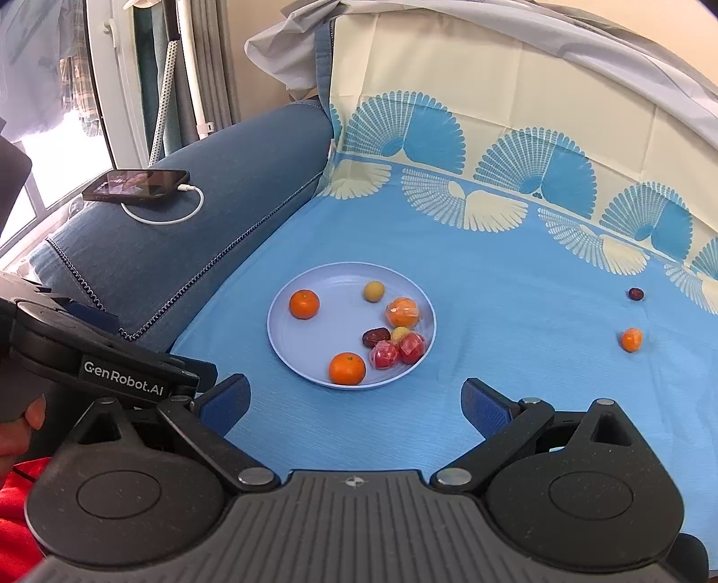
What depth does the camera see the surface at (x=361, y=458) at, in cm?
Approx. 29.4 cm
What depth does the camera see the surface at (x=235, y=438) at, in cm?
Approx. 30.4 cm
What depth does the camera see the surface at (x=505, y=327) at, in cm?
Approx. 41.4 cm
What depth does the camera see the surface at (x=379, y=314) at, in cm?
Approx. 42.4 cm
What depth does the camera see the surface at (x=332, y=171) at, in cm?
Approx. 70.3 cm
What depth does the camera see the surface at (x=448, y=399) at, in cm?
Approx. 33.9 cm
